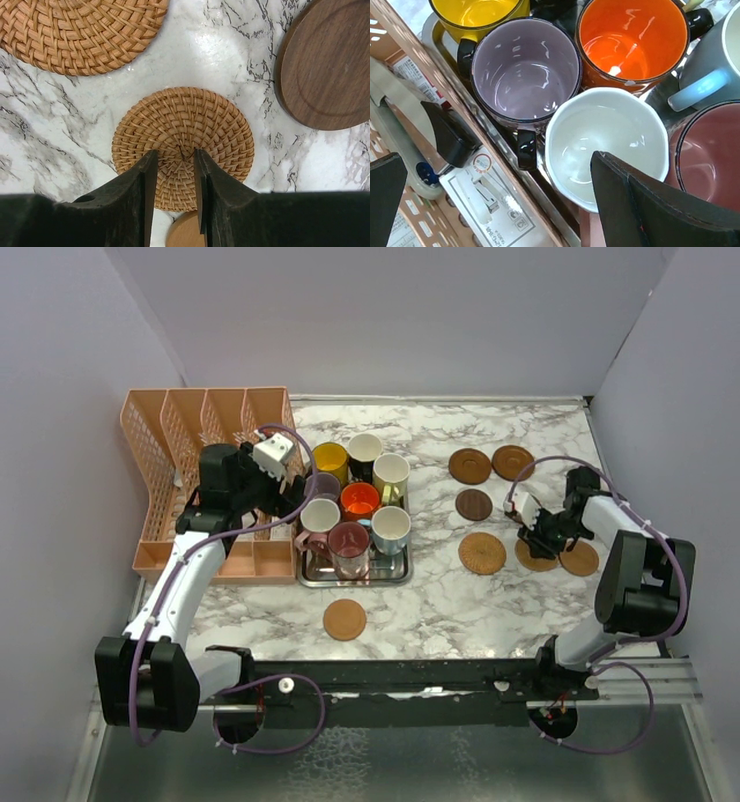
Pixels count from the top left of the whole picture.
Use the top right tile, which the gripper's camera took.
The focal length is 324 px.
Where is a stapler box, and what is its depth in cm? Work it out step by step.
Position in the image: (494, 215)
Edge pixels: (473, 232), (518, 203)
Apparent size = √((518 - 473)² + (232 - 203)²) = 54 px
True size ≈ 4.6 cm
Depth = focal length · true size / apparent size = 324 · 4.6 / 54 = 27.6 cm
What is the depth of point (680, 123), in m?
0.22
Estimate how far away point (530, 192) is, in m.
0.31
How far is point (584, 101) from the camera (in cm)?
22.7
